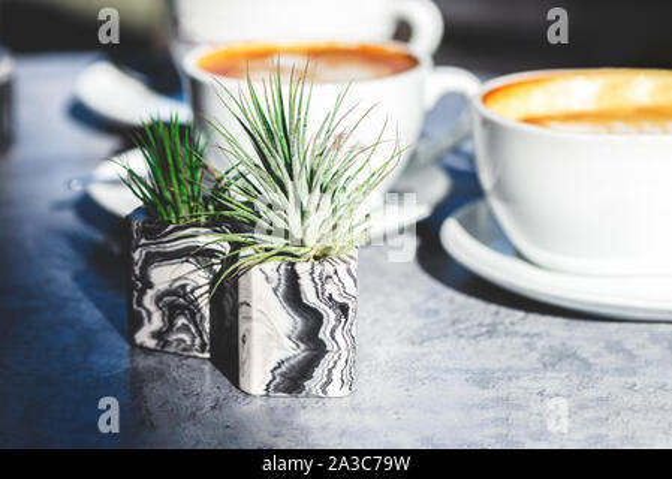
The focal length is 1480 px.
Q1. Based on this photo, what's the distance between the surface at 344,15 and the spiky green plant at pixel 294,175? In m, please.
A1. 0.216

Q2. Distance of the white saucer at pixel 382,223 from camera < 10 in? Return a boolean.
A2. false

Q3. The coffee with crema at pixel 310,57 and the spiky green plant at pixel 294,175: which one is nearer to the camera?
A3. spiky green plant

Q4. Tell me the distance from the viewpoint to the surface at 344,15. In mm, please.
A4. 720

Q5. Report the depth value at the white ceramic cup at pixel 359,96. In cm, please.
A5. 61.2

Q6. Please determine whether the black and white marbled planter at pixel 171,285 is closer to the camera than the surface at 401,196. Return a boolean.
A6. true

